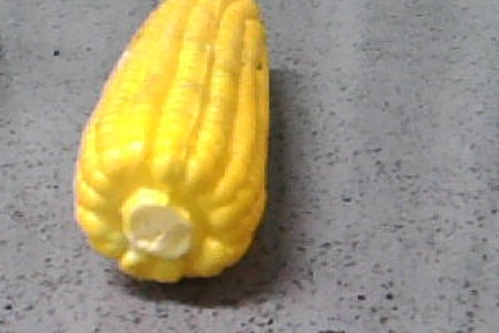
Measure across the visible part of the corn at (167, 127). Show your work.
True size ≈ 5.0 cm
Endpoints: (88, 124), (267, 132)
Apparent size = √((267 − 88)² + (132 − 124)²) = 179 px
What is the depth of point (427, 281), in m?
0.222
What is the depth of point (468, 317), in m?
0.209
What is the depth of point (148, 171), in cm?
19.2
